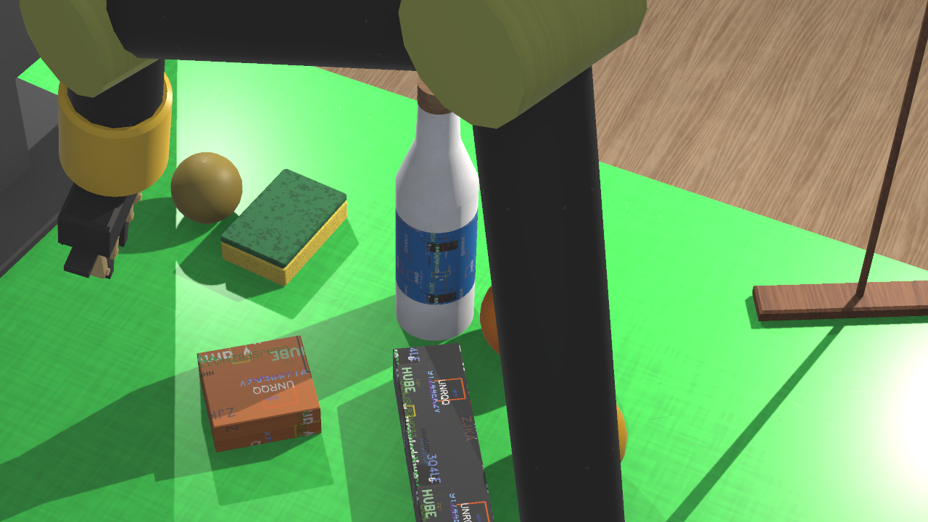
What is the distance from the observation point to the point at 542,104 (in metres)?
0.77

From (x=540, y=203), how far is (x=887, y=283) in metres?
0.76

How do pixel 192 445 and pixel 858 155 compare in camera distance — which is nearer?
pixel 192 445

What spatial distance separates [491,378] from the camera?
1436mm

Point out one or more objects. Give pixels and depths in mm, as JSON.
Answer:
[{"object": "ball", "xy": [206, 188], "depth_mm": 1503}, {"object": "bottle", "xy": [436, 226], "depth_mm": 1375}]

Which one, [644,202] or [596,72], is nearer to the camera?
[644,202]

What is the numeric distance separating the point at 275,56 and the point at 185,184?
0.65 meters

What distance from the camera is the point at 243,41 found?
882 mm

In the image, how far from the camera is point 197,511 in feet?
4.41

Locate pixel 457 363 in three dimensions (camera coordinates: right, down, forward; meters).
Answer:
(-0.005, 0.074, 1.400)

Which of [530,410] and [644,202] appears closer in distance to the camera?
[530,410]

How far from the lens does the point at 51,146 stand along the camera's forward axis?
1.59m

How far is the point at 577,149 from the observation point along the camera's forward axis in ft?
2.60

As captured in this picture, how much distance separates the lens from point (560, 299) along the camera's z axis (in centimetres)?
83.6

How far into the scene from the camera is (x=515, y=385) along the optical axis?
87.8cm

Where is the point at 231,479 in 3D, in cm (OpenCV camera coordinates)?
(-16.4, 15.4, 136.5)

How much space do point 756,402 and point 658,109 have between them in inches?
61.91

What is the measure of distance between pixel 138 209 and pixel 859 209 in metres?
1.52
